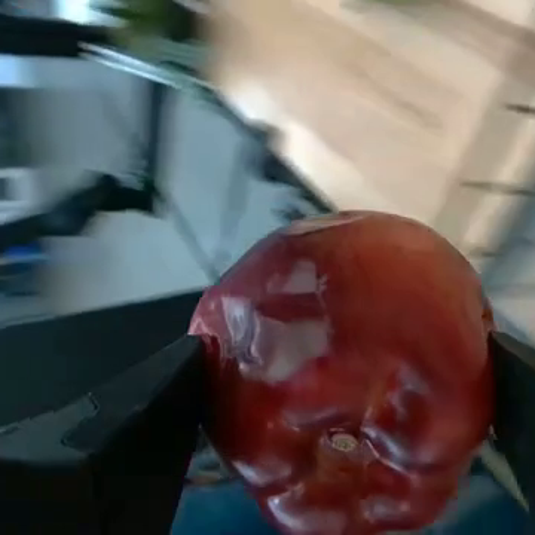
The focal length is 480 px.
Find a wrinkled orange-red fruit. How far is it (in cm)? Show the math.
Position in the image: (342, 320)
Edges: (209, 387), (487, 360)
Apparent size = √((487 - 209)² + (387 - 360)²) = 279 px
True size ≈ 5.4 cm
Depth = focal length · true size / apparent size = 480 · 5.4 / 279 = 9.3 cm
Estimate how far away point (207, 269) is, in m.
2.702
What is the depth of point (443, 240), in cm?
11.0
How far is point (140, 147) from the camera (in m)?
0.774
